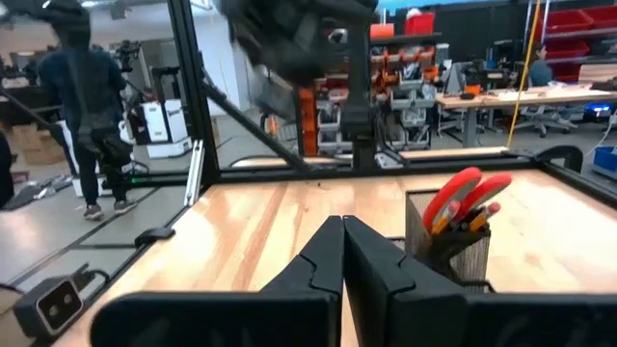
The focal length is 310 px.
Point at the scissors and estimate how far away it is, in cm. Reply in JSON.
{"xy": [464, 182], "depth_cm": 23.6}
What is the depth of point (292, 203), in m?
0.593
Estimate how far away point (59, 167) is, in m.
3.828
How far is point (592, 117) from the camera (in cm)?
349.8
